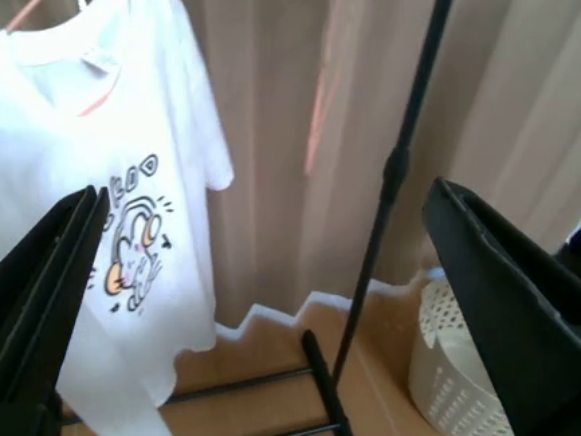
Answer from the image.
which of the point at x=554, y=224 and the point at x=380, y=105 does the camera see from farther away It would be the point at x=554, y=224.
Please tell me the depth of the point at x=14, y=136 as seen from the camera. Depth: 348 mm.
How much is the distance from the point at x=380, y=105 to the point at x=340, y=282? Just about 617 mm.
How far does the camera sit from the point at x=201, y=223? 793 mm.
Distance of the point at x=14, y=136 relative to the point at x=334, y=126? Estimated: 724 mm.
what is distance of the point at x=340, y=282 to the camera About 1393 mm from the camera.
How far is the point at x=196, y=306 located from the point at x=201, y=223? Roughly 176 mm.
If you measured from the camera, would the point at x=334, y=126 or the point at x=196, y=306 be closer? The point at x=196, y=306, by the look of it.
